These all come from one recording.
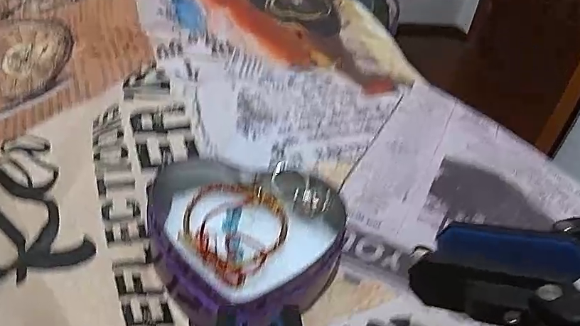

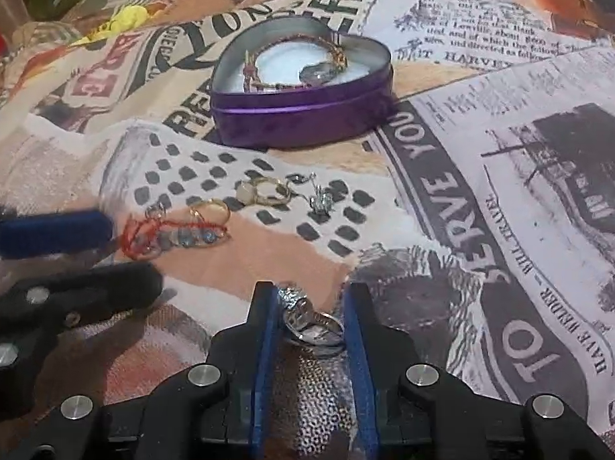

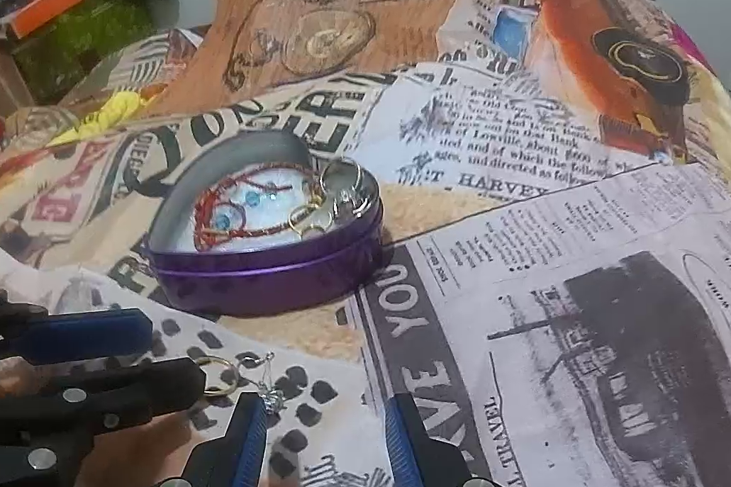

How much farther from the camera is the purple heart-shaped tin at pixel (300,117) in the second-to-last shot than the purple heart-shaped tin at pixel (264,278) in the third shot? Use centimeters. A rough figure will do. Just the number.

3

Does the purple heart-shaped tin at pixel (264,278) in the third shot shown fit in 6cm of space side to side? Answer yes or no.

No.

